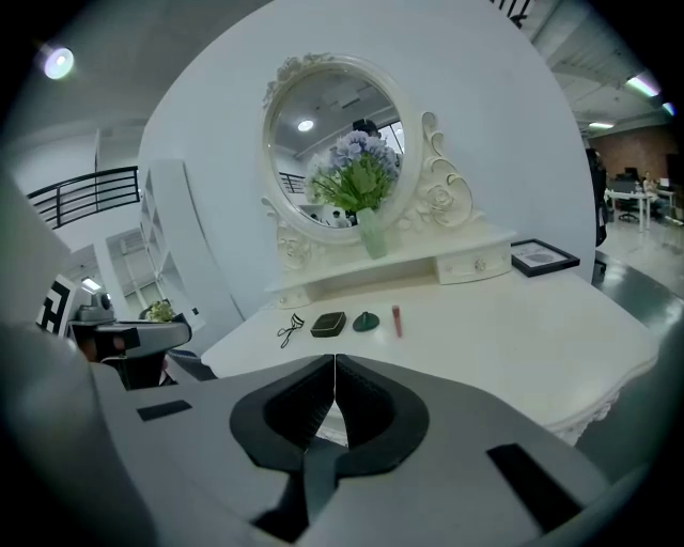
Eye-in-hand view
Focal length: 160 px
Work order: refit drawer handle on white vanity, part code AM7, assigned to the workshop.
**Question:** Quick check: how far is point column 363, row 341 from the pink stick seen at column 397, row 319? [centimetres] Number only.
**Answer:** 7.2

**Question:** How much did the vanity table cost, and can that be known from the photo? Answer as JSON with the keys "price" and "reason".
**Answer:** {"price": null, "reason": "The photo can't show what the table cost."}

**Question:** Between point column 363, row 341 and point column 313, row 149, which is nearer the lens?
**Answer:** point column 363, row 341

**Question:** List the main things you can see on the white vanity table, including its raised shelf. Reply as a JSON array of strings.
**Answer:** ["round mirror", "vase of flowers", "eyelash curler", "dark box-like case", "dark green rounded object", "pink stick", "black picture frame"]

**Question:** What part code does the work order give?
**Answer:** The part code on the work order is AM7.

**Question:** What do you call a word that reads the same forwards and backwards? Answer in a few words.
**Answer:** A palindrome

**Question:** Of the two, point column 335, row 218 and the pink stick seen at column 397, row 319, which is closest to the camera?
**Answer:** pink stick seen at column 397, row 319

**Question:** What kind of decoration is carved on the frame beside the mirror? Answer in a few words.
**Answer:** Scrolls and flowers

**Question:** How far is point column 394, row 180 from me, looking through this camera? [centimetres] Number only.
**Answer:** 37.8

